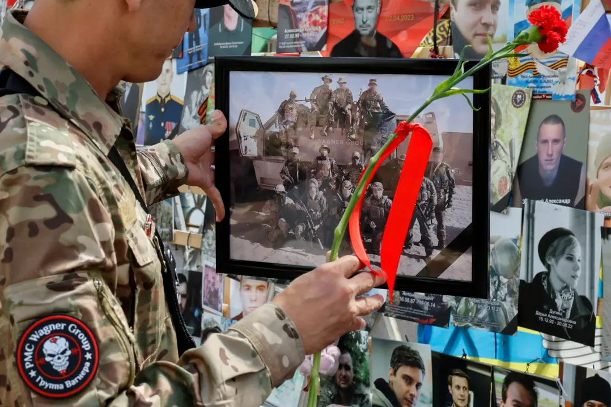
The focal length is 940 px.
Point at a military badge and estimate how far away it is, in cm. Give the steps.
Location: (57, 356)
Endpoints: (54, 398), (61, 314)
Span in the image = √((61 − 54)² + (398 − 314)²) = 84 px
True span ≈ 7.8 cm
Depth = focal length × true span / span in the image = 940 × 7.8 / 84 = 87.3 cm
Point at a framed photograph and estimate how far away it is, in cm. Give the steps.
Location: (328, 161)
Endpoints: (217, 140), (487, 196)
Span in the image = √((487 − 217)² + (196 − 140)²) = 276 px
True span ≈ 35.6 cm
Depth = focal length × true span / span in the image = 940 × 35.6 / 276 = 121.2 cm
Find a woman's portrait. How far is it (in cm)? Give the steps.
Location: (560, 271)
Endpoints: (559, 206), (563, 338)
Span in the image = √((563 − 559)² + (338 − 206)²) = 132 px
True span ≈ 20.0 cm
Depth = focal length × true span / span in the image = 940 × 20.0 / 132 = 142.4 cm
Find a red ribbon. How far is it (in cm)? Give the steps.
Location: (399, 202)
Endpoints: (391, 301), (418, 124)
Span in the image = √((418 − 391)² + (301 − 124)²) = 179 px
True span ≈ 20.6 cm
Depth = focal length × true span / span in the image = 940 × 20.6 / 179 = 108.2 cm
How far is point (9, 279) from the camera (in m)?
0.875
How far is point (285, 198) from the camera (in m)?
1.249
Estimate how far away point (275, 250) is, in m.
1.256
